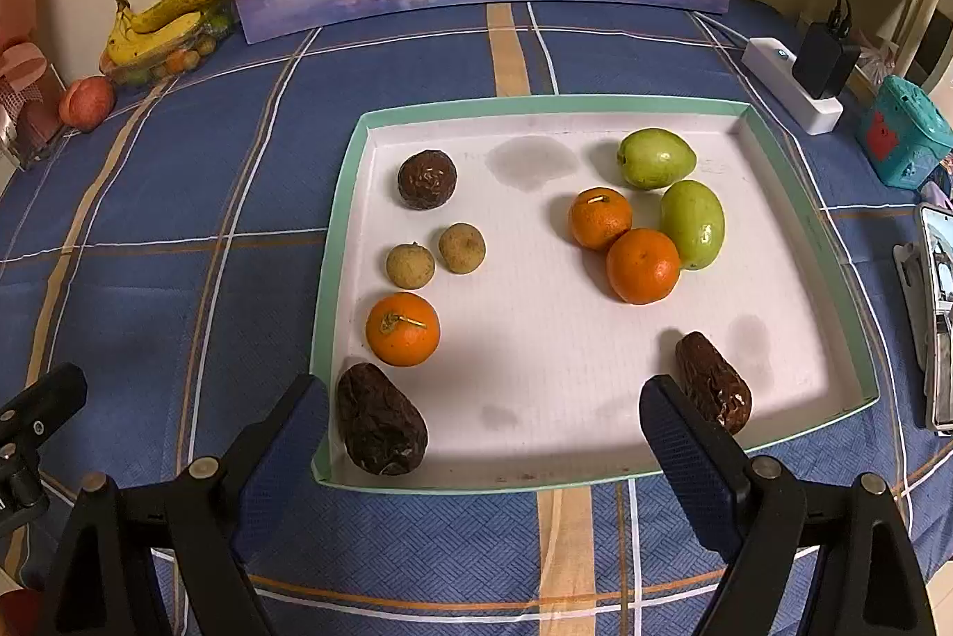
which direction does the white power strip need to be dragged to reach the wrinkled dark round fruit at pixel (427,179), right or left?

left

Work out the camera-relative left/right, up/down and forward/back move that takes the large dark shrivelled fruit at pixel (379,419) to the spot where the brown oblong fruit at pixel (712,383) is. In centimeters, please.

right 15.0 cm / up 1.1 cm / forward 0.0 cm

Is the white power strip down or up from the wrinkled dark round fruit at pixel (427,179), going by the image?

up

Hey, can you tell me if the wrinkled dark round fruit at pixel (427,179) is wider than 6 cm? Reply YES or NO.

NO

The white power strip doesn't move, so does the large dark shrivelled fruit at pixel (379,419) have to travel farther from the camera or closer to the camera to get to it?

farther

